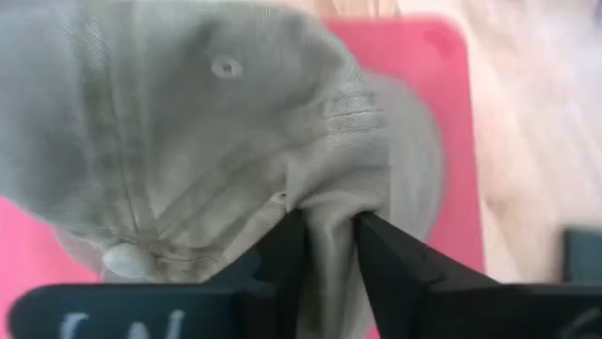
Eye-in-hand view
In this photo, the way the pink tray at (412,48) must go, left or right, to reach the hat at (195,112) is left.
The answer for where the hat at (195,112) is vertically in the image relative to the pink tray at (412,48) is down.
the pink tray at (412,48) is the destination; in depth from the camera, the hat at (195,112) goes farther
